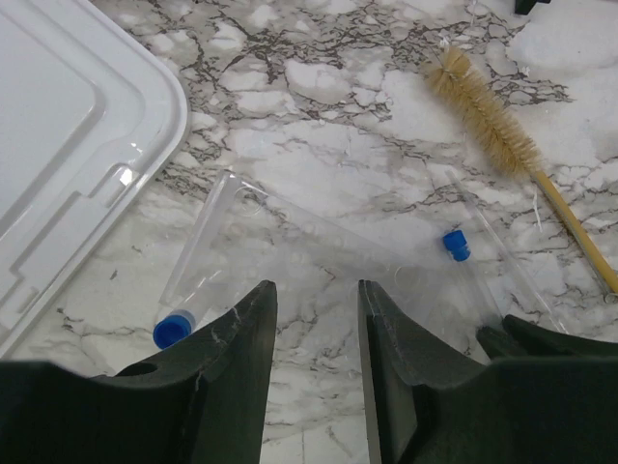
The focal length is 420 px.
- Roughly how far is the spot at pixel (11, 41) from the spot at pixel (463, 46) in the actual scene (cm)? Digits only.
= 25.0
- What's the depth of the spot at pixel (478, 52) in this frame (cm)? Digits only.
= 25.5
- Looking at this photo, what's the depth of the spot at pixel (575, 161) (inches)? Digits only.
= 10.3
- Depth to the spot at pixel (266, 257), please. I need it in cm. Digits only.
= 25.2
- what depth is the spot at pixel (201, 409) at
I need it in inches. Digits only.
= 2.5
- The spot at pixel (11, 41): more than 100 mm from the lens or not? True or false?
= true
